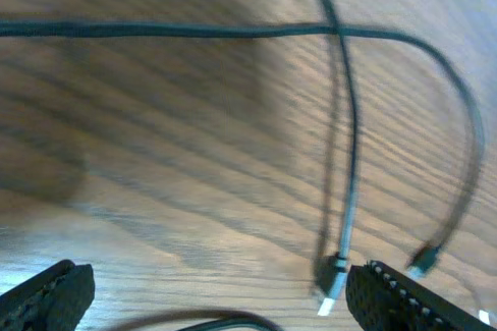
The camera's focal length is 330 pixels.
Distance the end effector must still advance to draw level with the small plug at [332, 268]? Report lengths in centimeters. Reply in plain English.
The forward distance from the fingertips along the approach axis to the small plug at [332, 268] is 7.7 centimeters.

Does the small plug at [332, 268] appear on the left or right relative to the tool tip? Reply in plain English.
To center on the small plug at [332, 268], the arm must translate right.

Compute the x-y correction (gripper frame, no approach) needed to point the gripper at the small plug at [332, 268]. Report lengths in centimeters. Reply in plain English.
To center the small plug at [332, 268] on the tool axis, the gripper moves 6.6 centimeters right and 7.0 centimeters down.

